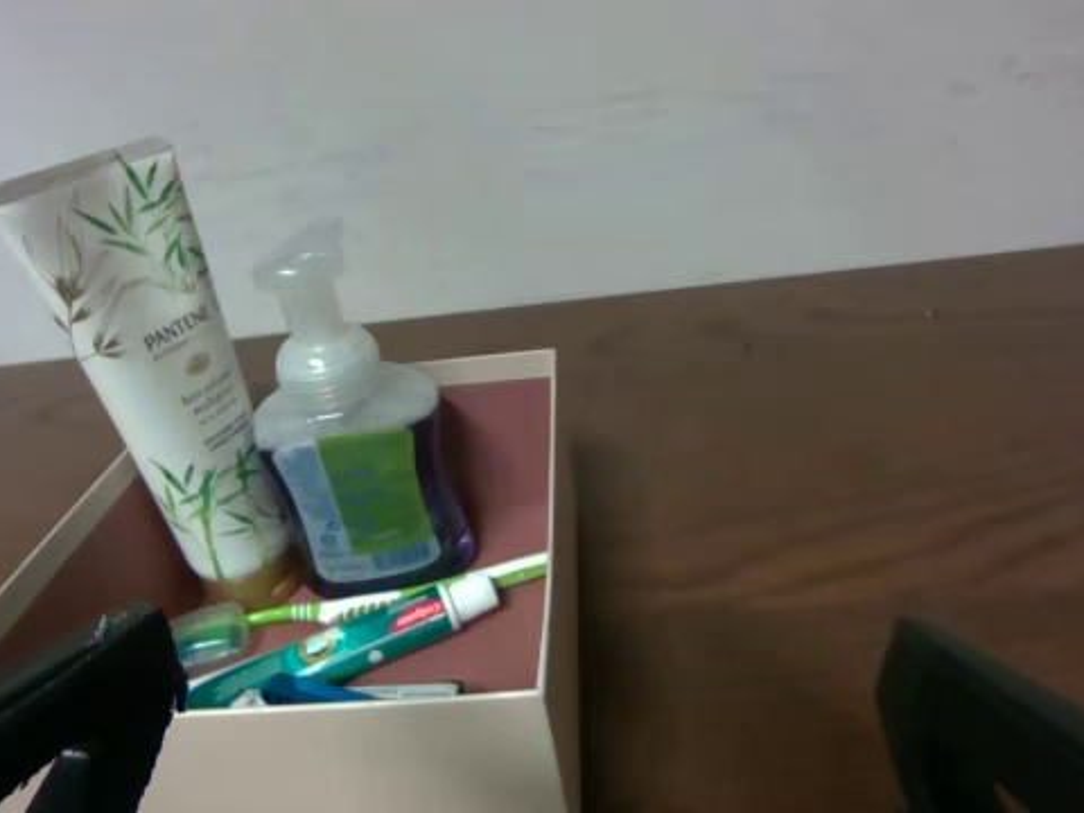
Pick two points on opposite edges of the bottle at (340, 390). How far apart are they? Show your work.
True size ≈ 15.9 cm
Endpoints: (300, 232), (390, 587)
Size in the image = √((390 − 300)² + (587 − 232)²) = 366 px
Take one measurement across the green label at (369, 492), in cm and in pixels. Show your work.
True size ≈ 3.4 cm
Endpoints: (335, 499), (417, 483)
Size in the image = √((417 − 335)² + (499 − 483)²) = 84 px
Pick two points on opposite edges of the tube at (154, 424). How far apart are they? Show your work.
True size ≈ 18.1 cm
Endpoints: (73, 162), (203, 580)
Size in the image = √((203 − 73)² + (580 − 162)²) = 438 px
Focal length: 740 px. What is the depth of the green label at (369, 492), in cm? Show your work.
Distance = focal length × true size ÷ size in the image = 740 × 3.4 ÷ 84 = 30.0 cm
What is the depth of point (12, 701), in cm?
7.2
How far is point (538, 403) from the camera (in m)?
0.35
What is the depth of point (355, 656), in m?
0.30
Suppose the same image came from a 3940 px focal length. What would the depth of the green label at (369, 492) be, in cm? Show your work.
Distance = focal length × true size ÷ size in the image = 3940 × 3.4 ÷ 84 = 159.5 cm
